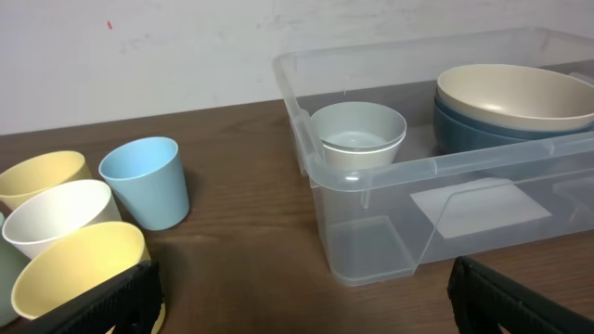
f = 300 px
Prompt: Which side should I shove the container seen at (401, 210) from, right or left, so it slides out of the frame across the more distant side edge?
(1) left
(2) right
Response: 2

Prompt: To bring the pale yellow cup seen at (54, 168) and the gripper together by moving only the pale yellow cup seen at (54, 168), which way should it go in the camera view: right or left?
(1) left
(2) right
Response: 2

